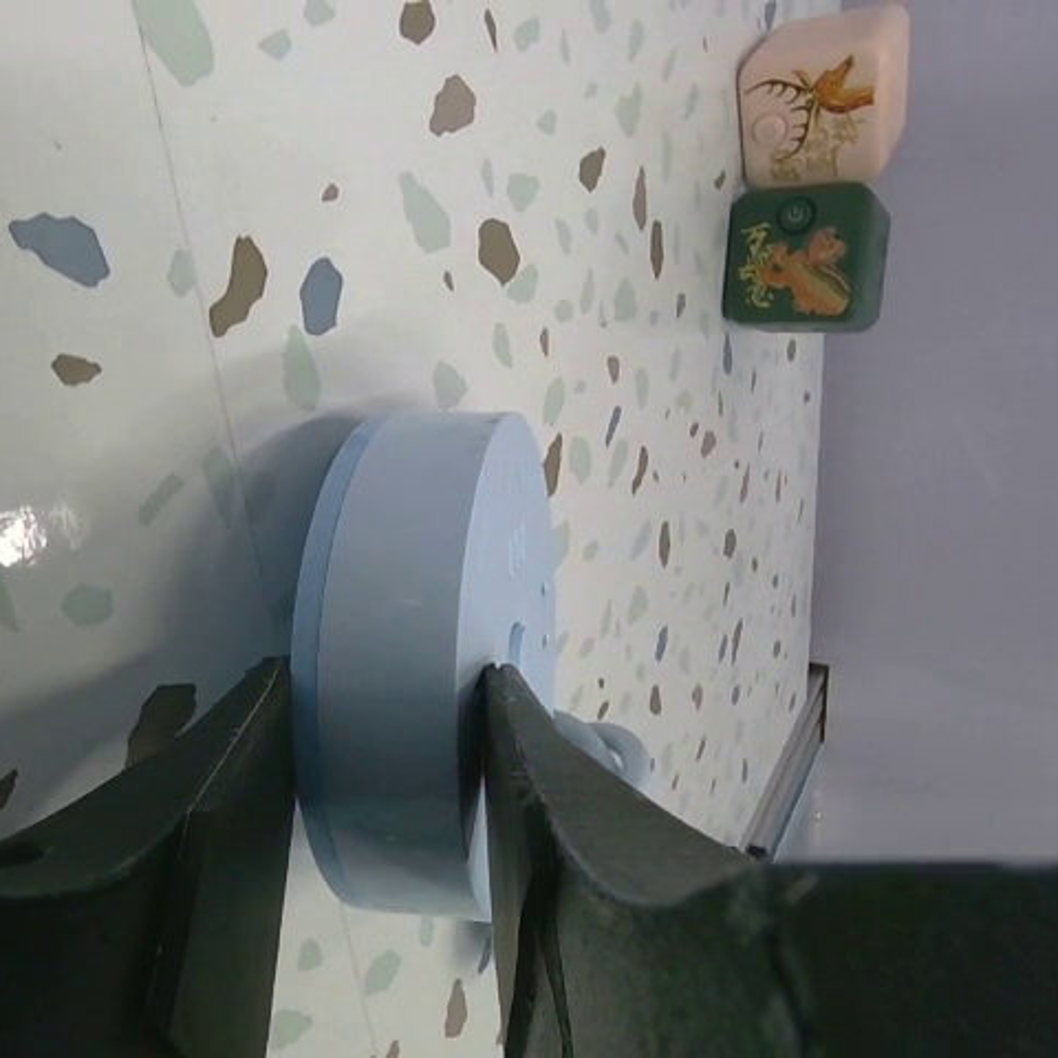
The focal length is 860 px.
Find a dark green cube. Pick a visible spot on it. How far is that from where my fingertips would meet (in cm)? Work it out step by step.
Where the fingertips would meet: pixel (387, 678), depth ≈ 14.8 cm
Dark green cube: pixel (805, 263), depth ≈ 35.8 cm
Ahead = object depth − fingertip depth = 35.8 − 14.8 = 21.0 cm
Right of the fingertips ≈ 16.3 cm
Down from the fingertips ≈ -13.9 cm
Total distance = √(ahead² + right² + down²) = √(21.0² + 16.3² + (-13.9)²) = 30.0 cm
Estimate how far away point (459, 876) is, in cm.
13.8
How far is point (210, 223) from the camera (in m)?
0.15
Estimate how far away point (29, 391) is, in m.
0.13
